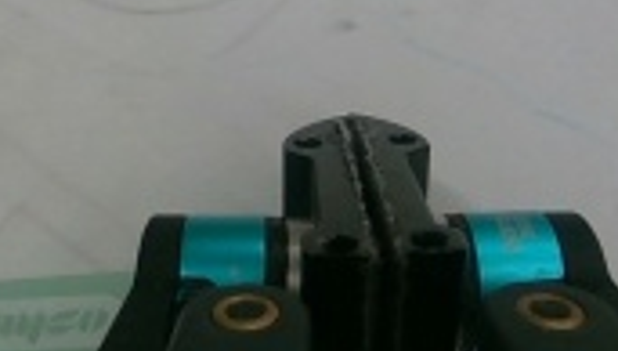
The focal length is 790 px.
- nearest to cam (the surface at x=157, y=305|the surface at x=316, y=113): the surface at x=157, y=305
- less depth (the surface at x=464, y=262 vs the surface at x=370, y=30): the surface at x=464, y=262
- the surface at x=453, y=77 depth estimate: 0.125 meters
- the surface at x=182, y=63 depth from viewpoint: 0.126 meters
- measured distance the surface at x=316, y=113 to the surface at x=157, y=305: 0.057 meters
